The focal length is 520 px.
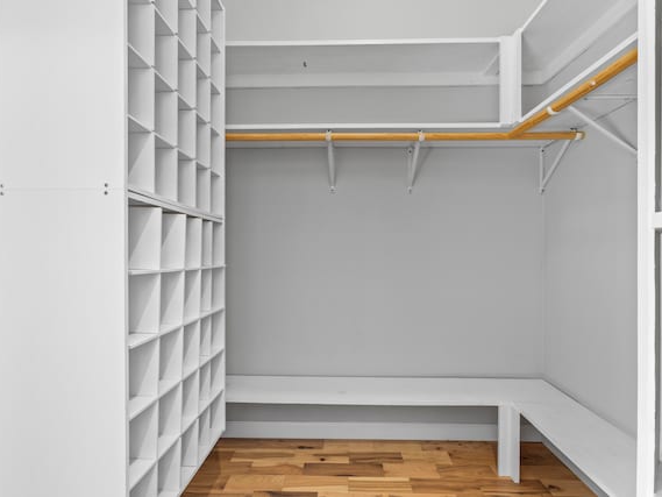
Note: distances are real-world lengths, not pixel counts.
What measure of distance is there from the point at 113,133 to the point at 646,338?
4.04 ft

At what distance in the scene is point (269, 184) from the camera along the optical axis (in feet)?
9.53

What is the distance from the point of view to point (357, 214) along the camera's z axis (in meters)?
2.89

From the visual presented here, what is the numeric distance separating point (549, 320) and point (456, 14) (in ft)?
5.74

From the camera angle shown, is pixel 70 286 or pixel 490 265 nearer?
pixel 70 286

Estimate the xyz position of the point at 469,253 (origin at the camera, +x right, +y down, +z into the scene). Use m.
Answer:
(0.77, 0.03, 2.86)

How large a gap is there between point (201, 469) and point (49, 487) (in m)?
1.33

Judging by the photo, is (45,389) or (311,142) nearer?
(45,389)

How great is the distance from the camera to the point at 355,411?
2.84 m

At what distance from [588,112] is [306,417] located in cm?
205

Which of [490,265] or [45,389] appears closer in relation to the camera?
[45,389]

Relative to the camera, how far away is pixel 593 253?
2.29 metres

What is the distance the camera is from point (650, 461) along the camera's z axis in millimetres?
890

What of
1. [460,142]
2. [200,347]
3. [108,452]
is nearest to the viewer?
[108,452]

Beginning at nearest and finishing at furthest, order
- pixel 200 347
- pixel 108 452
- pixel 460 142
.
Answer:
pixel 108 452 < pixel 200 347 < pixel 460 142

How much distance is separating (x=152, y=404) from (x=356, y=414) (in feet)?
5.11

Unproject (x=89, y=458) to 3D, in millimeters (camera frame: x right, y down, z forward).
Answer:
(-588, 509, 1266)

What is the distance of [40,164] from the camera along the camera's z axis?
1.28 metres

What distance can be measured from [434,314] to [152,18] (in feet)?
6.71

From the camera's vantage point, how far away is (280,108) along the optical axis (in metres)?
2.89

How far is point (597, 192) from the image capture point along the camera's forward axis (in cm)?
225

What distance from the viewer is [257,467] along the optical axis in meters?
2.51

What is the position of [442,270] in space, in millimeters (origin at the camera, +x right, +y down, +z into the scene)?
(621, 123, 2869)
